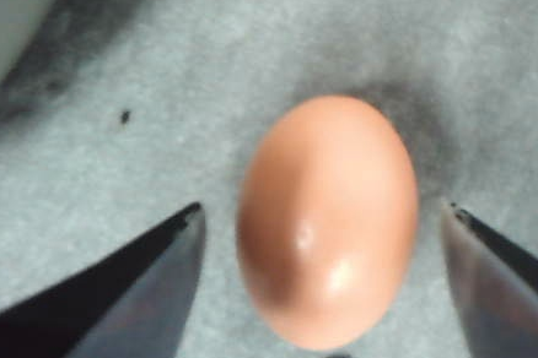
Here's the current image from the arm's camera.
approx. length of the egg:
2.3in
